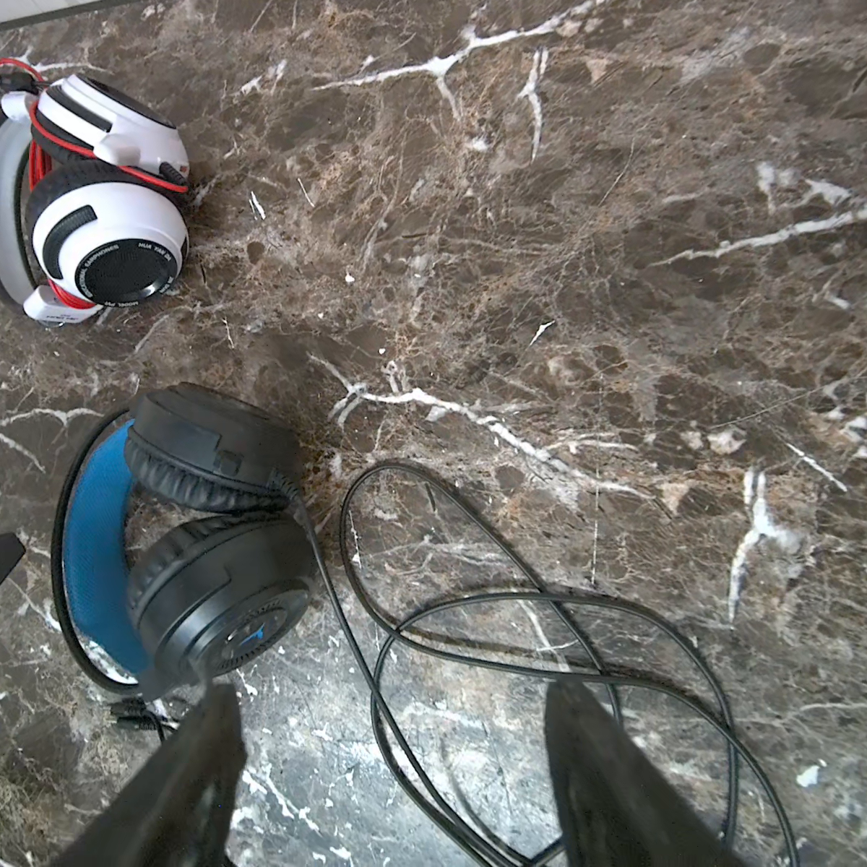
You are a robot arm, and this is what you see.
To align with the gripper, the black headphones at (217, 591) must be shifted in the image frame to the right.
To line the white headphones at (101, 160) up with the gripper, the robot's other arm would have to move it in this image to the right.
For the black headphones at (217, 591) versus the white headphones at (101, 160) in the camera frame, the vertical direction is down.
